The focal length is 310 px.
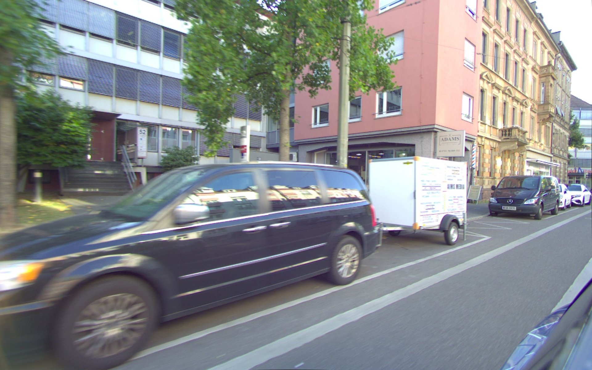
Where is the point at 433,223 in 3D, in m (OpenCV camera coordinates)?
(3.31, 0.94, 7.16)

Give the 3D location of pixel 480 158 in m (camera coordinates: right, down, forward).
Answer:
(12.28, -1.47, 19.98)

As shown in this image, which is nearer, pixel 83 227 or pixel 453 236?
pixel 83 227

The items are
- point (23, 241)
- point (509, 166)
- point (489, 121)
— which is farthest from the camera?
point (509, 166)

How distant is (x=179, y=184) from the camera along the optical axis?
128 inches

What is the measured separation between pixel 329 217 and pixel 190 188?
1.93m

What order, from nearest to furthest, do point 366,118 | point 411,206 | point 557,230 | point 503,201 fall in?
point 411,206, point 557,230, point 503,201, point 366,118

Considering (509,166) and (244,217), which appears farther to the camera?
(509,166)

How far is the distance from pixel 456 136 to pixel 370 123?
4.88 meters

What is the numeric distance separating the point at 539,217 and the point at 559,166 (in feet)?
110

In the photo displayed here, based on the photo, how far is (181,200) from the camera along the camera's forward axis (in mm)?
2900

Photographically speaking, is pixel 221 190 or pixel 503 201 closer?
pixel 221 190

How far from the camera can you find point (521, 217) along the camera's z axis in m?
12.8

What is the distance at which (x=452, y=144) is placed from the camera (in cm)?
1534

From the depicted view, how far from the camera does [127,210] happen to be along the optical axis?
3.17 m

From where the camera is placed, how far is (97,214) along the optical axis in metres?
3.40

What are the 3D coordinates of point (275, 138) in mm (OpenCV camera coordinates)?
(-1458, -3570, 26600)

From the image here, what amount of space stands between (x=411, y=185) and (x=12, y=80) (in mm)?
8468

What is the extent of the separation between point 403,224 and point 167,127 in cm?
2090

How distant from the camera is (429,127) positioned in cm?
1581

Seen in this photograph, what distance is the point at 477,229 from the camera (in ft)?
31.9

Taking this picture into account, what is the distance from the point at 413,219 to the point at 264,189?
15.0 feet

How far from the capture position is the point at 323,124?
70.6 feet
